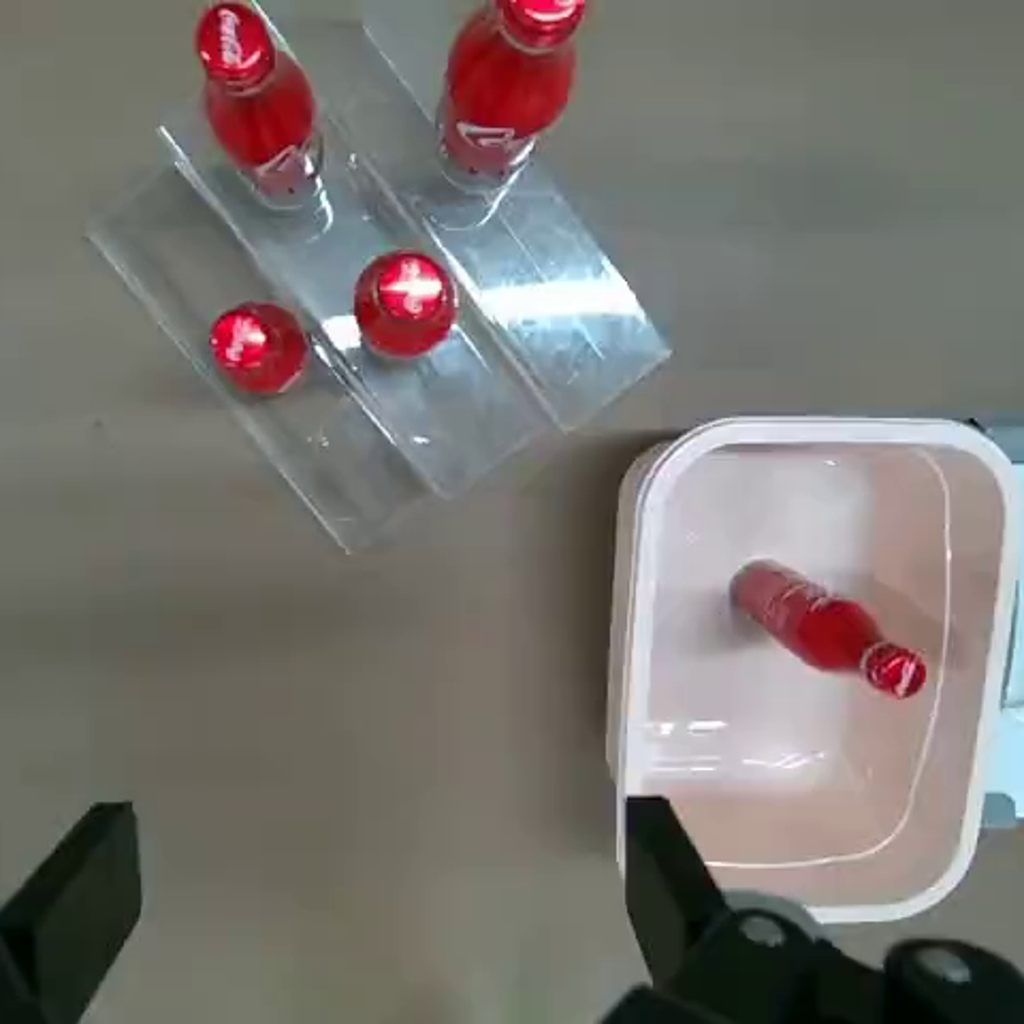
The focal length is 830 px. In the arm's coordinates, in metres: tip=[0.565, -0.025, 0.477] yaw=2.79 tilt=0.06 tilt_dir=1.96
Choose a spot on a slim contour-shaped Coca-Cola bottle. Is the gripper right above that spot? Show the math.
Slim contour-shaped Coca-Cola bottle: pixel (508, 75)
Where the gripper would land: (400, 490)
Error right in the image ≈ 0.046 m
Error up in the image ≈ 0.192 m
Image right, in the arm's axes = (cos(yaw), sin(yaw)) = (cos(2.79), sin(2.79)) = (-0.939, 0.344)
Image up, in the arm's axes = (-sin(yaw), cos(yaw)) = (-0.344, -0.939)
Move = error right × image right + error up × image up = 0.046 × (-0.939, 0.344) + 0.192 × (-0.344, -0.939) = (-0.109, -0.164) m
Goal = tip + move = (0.565, -0.025) + (-0.109, -0.164) = (0.456, -0.189) m
Distance to move = √((-0.109)² + (-0.164)²) = 0.197 m
Lined up (within 0.02 m)? 0.197 ≥ 0.02, so no
